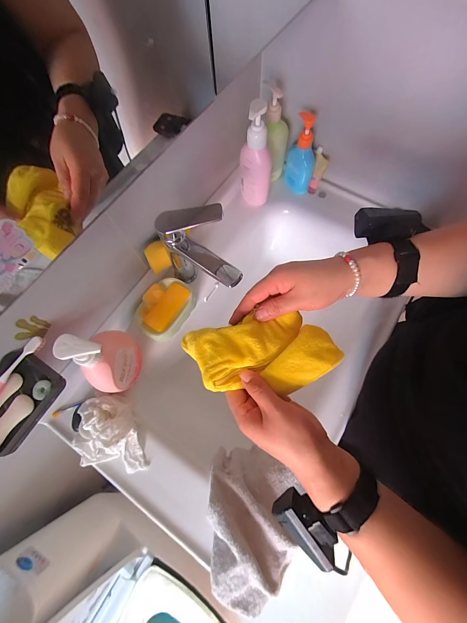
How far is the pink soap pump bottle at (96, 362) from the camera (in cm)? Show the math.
Opposite edges: (53, 356), (142, 356)
Physical span: about 14.5 cm
Apparent span = 142 - 53 = 89 px
Focal length: about 260 px
Depth = focal length * physical span / apparent span = 260 * 14.5 / 89 = 42.4 cm
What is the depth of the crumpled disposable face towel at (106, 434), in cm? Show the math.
Opposite edges: (104, 395), (104, 463)
Physical span: about 12.1 cm
Apparent span = 463 - 395 = 68 px
Depth = focal length * physical span / apparent span = 260 * 12.1 / 68 = 46.3 cm
